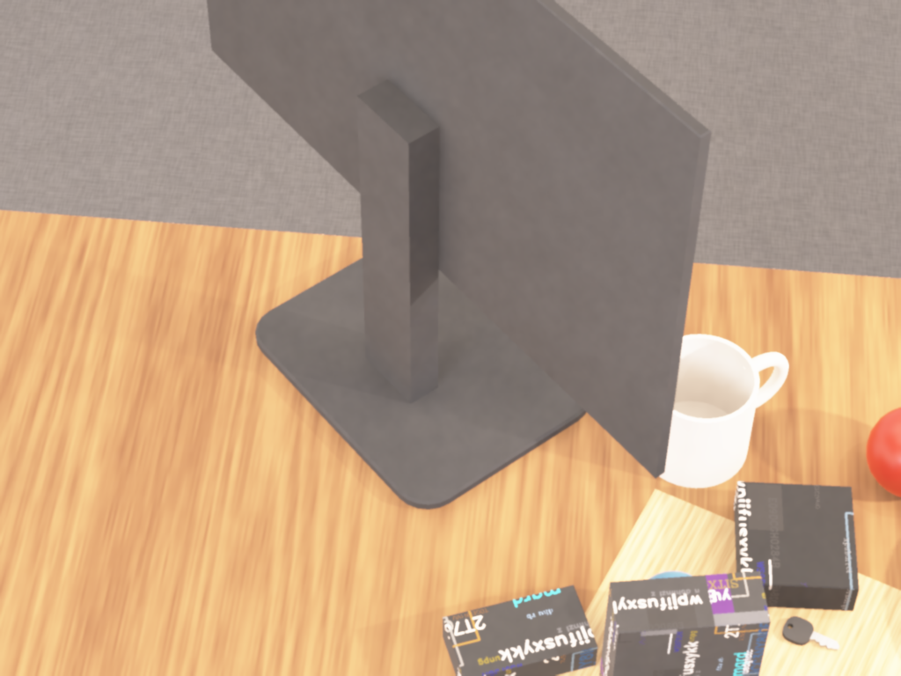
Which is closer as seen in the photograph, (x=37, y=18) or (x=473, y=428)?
(x=473, y=428)

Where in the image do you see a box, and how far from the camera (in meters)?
[522, 636], 1.502 meters

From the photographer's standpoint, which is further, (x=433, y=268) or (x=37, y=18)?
(x=37, y=18)

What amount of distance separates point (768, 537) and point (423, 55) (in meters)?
0.414

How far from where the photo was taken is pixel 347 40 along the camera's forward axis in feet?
4.921

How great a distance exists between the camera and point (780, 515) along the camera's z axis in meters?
1.563

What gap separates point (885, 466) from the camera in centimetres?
157.5

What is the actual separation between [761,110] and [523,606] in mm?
1585

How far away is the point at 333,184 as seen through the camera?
2.892 metres

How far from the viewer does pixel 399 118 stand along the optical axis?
1.452 metres

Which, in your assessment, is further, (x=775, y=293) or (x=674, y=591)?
(x=775, y=293)

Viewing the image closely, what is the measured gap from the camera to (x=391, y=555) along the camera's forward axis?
1.574 meters

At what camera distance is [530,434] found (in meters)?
1.630

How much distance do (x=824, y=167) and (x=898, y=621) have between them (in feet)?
4.749

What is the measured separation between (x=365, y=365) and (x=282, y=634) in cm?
23.2

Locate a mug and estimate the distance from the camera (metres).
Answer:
(714,394), 1.646 metres

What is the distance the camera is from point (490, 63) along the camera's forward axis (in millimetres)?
1356

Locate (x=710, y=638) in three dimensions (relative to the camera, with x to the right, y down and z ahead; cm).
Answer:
(15.4, 17.8, 133.5)

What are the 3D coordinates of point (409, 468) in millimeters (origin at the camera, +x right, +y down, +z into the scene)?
(-29, 93, 1609)
